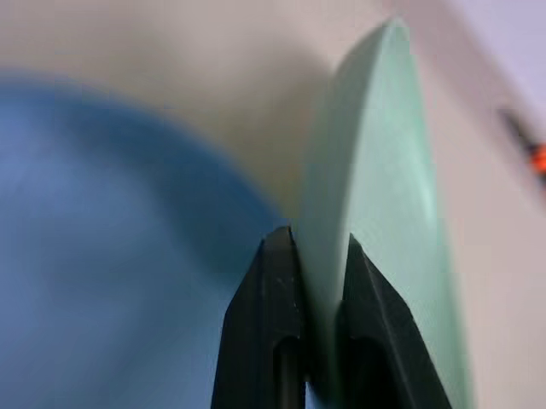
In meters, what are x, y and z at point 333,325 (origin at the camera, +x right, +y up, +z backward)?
(0.012, -0.023, -0.064)

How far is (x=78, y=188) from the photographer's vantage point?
0.378ft

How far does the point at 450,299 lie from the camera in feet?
0.734

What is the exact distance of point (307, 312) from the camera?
68 millimetres

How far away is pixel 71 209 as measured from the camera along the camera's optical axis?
0.371ft

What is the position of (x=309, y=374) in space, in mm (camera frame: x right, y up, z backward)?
(7, -33, -65)

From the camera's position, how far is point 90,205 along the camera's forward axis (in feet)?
0.384

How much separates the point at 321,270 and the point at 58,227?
0.091 meters

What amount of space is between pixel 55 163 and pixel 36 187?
1.0 cm

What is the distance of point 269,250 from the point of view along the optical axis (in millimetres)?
73

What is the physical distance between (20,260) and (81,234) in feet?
0.060

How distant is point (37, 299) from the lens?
0.333 feet

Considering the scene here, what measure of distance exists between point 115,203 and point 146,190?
0.040 feet

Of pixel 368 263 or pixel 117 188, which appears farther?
pixel 117 188

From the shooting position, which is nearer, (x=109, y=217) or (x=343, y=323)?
(x=343, y=323)

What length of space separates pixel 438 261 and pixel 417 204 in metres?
0.043

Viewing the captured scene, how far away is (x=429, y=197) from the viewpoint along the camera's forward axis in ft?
0.758

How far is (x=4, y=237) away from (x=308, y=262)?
0.094m

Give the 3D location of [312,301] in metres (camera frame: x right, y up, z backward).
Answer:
(0.008, -0.019, -0.068)

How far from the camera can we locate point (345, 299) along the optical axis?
64 millimetres
